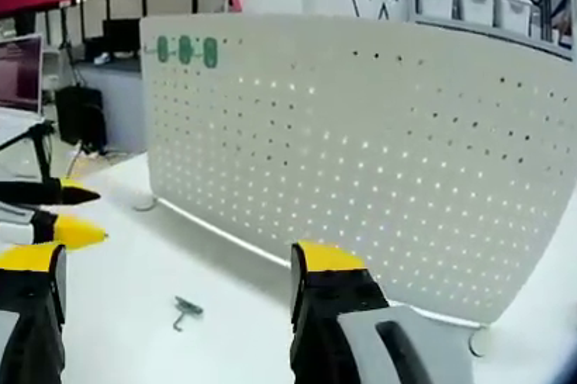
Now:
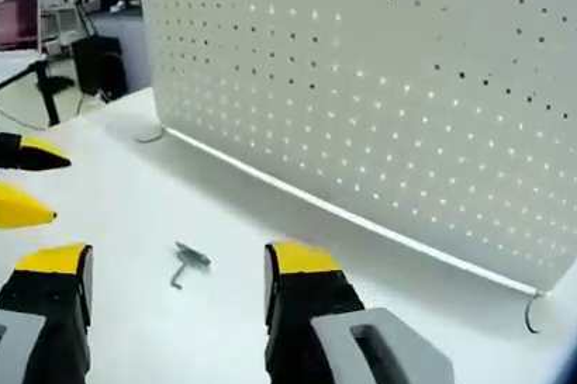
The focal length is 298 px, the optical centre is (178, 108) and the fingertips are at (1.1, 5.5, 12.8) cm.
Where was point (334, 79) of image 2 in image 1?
[303, 158]
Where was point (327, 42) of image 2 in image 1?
[301, 130]
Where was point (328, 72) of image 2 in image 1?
[299, 153]
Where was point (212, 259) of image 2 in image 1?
[204, 309]
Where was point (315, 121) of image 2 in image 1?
[287, 189]
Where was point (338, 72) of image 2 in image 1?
[307, 155]
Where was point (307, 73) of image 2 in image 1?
[283, 154]
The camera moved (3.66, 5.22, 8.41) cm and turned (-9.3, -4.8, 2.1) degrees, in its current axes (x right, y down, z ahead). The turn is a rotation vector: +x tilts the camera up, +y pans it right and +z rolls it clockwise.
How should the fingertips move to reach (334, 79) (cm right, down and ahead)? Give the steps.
In image 1: (303, 158)
Lens distortion: too large to triangulate
Depth by eye ≈ 26.8 cm
Right of the camera ≈ 15.6 cm
Down from the camera ≈ -3.0 cm
From the fingertips = (right, down, depth) - fingertips = (15.6, -3.0, 26.8) - (1.1, 5.5, 12.8) = (14.5, -8.5, 14.0) cm
Between the fingers? no
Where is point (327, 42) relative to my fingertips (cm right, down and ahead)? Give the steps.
In image 1: (301, 130)
Lens distortion: too large to triangulate
Depth by eye ≈ 26.0 cm
Right of the camera ≈ 14.5 cm
Down from the camera ≈ -6.5 cm
From the fingertips = (right, down, depth) - fingertips = (14.5, -6.5, 26.0) - (1.1, 5.5, 12.8) = (13.4, -12.0, 13.2) cm
Between the fingers? no
